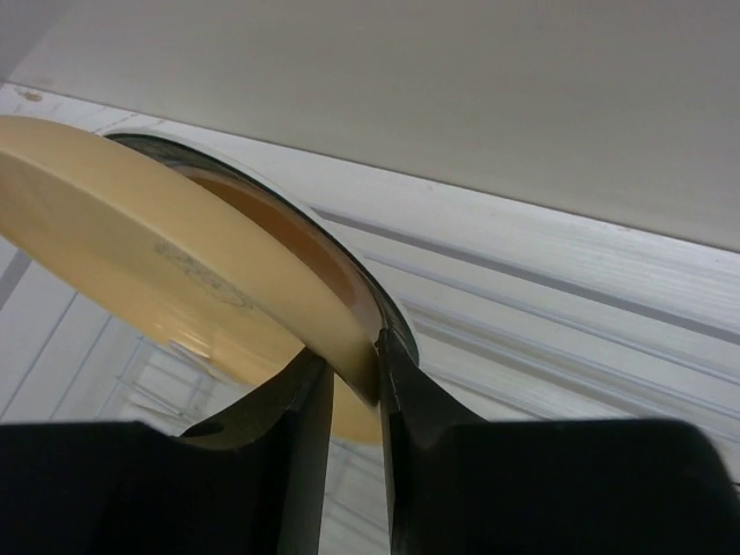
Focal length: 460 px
Checking: how far is the spot at 254,208 from my camera right now (cm)? Answer in a sentence. The spot at 254,208 lies at roughly 14.6 cm from the camera.
Which would the camera see as farther away: the spot at 303,457 or the spot at 711,87? Answer in a sentence. Of the spot at 303,457 and the spot at 711,87, the more distant from the viewpoint is the spot at 711,87.
Which is closest to the camera between the spot at 574,118 and the spot at 59,397? Answer in a sentence. Of the spot at 574,118 and the spot at 59,397, the one in front from the camera's view is the spot at 574,118.
